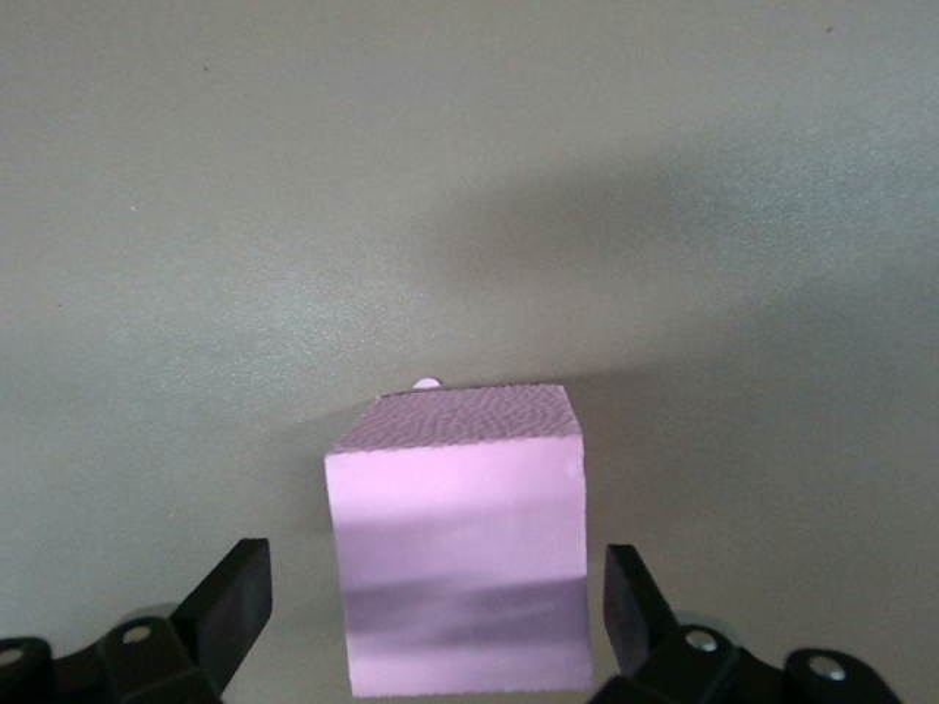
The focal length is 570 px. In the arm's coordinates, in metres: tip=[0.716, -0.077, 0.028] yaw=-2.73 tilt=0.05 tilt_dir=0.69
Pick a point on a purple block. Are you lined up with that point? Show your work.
Purple block: at (458, 499)
Spot straight below the gripper: (438, 573)
Gap right in the image ≈ 0.010 m
Gap up in the image ≈ 0.033 m
Image right, in the arm's axes = (cos(yaw), sin(yaw)) = (cos(-2.73), sin(-2.73)) = (-0.916, -0.400)
Image up, in the arm's axes = (-sin(yaw), cos(yaw)) = (0.400, -0.916)
Move = gap right * image right + gap up * image up = 0.010 * (-0.916, -0.400) + 0.033 * (0.400, -0.916) = (0.004, -0.034) m
Goal = tip + move = (0.716, -0.077) + (0.004, -0.034) = (0.720, -0.111) m
Length of the move = sqrt(0.004^2 + (-0.034)^2) = 0.034 m
Lined up (within 0.02 m)? 0.034 >= 0.02, so no
